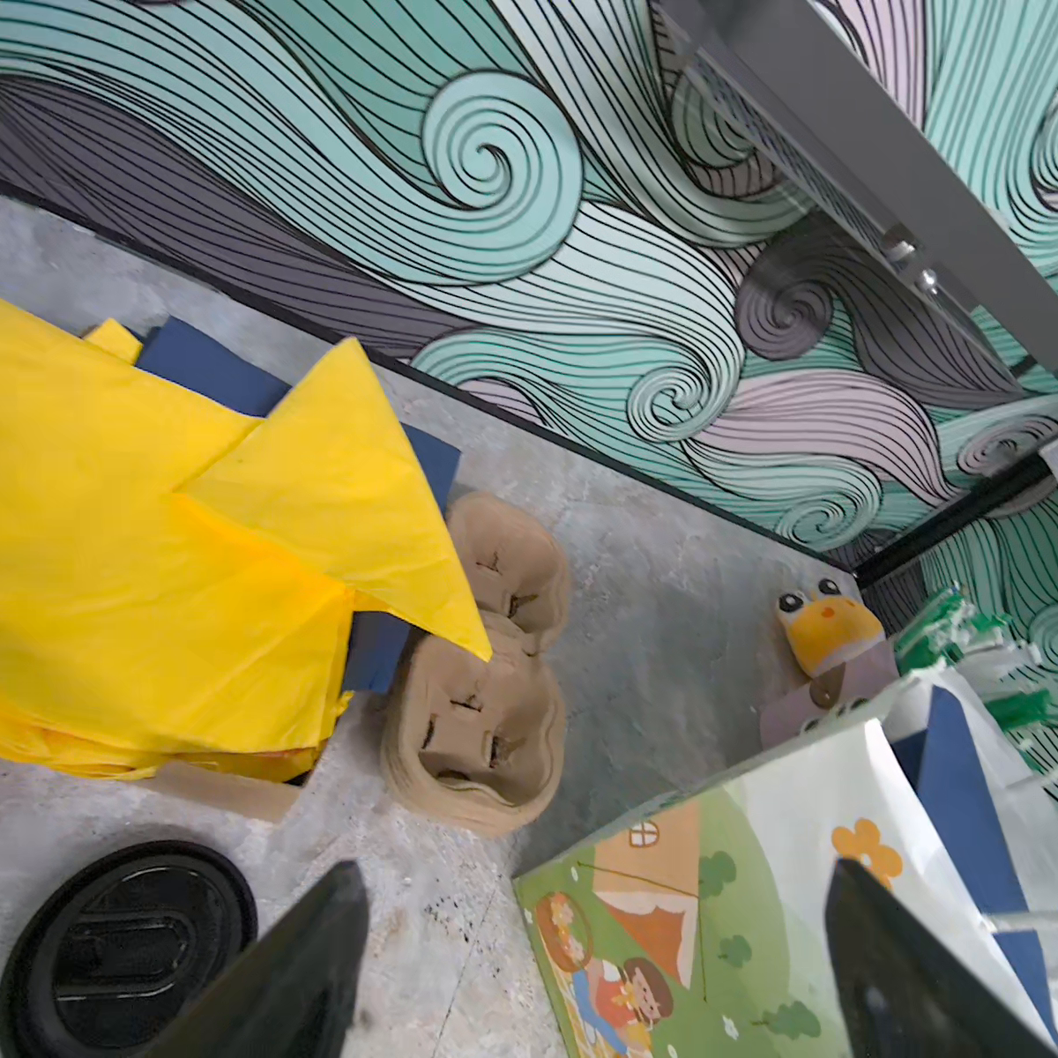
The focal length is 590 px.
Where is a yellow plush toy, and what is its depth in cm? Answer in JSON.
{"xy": [830, 622], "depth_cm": 66.7}
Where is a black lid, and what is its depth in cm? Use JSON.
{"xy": [148, 923], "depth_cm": 25.5}
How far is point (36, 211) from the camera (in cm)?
43.2
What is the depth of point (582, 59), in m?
0.438
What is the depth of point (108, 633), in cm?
29.0
